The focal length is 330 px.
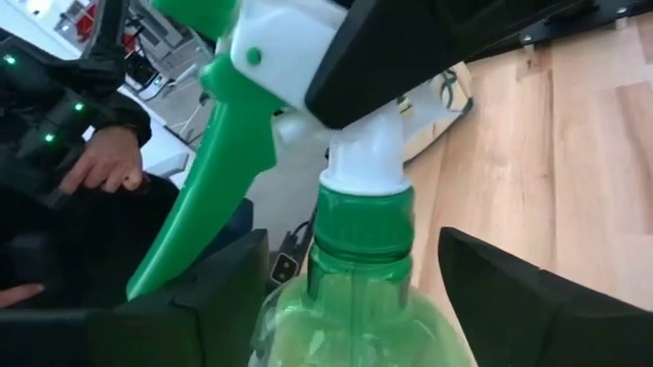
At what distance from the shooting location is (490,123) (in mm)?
482

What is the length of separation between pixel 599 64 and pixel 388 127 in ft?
1.696

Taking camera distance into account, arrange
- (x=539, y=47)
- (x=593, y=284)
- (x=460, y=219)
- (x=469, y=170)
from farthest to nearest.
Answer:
(x=539, y=47) > (x=469, y=170) > (x=460, y=219) > (x=593, y=284)

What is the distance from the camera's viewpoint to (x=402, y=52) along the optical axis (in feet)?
0.249

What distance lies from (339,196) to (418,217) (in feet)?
1.288

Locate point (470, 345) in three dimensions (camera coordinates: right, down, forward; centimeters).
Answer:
(4.0, 4.3, 8.8)

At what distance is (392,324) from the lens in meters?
0.094

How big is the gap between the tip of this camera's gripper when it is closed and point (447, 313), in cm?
31.1

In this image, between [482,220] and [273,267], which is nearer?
[482,220]

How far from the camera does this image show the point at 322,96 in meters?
0.076

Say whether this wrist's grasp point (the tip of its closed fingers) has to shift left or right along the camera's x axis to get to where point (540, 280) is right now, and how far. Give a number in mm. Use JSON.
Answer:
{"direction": "right", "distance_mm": 36}

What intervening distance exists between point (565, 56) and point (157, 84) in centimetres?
445.7

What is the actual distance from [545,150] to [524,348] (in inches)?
16.64

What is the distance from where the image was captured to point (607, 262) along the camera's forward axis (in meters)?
0.311

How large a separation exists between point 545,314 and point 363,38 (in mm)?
67

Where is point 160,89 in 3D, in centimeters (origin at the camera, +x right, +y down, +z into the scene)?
(-202.5, -119.6, 409.3)

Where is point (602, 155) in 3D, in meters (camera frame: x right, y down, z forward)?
(0.314, -0.034, 0.369)

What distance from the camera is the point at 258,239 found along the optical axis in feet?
0.312

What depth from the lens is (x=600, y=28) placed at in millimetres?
468

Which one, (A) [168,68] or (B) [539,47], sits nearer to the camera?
(B) [539,47]

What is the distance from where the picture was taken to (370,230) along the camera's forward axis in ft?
0.293

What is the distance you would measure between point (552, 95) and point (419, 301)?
477 mm

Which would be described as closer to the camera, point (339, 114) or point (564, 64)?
point (339, 114)

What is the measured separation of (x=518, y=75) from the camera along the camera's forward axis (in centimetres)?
50.3

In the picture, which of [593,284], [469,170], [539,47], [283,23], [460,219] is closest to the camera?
[283,23]

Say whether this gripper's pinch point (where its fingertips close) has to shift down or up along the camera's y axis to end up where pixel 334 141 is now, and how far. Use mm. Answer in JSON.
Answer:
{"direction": "up", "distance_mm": 30}

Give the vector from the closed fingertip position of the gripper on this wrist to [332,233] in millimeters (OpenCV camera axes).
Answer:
(-8, -5, -17)
